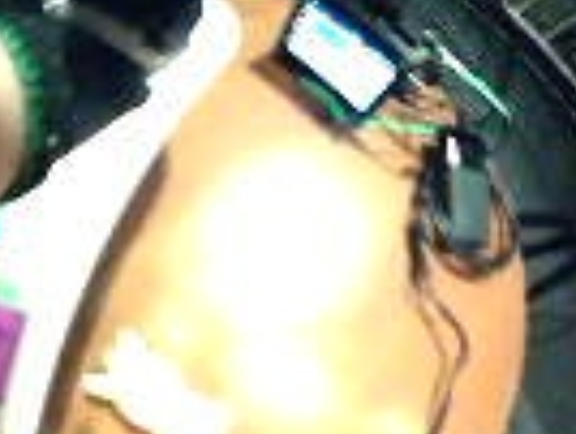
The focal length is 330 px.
1. What's farther from the viewpoint: point column 118, row 350 or point column 380, row 431?
point column 380, row 431
2. Depth estimate for point column 165, row 414, please.
189 millimeters
3. the depth at point column 272, row 410?
236 millimeters
4. dist point column 165, row 414 to point column 397, row 350?
221 millimeters
5. Depth to point column 281, row 427, please.
232 millimeters
6. Point column 397, row 350 or point column 406, row 186: which one is farther away from the camera?
point column 406, row 186
7. Kindly provide the distance between point column 118, row 350 and point column 281, row 427.
150 millimeters
